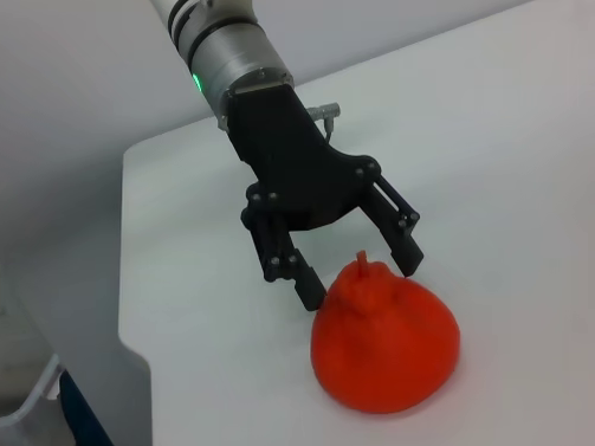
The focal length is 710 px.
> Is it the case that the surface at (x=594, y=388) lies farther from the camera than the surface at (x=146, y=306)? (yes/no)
No.
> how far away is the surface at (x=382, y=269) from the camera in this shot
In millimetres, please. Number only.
401
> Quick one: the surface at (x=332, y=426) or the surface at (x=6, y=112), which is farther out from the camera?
surface at (x=6, y=112)
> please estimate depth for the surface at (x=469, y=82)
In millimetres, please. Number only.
750
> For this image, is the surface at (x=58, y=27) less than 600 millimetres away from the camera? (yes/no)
No.
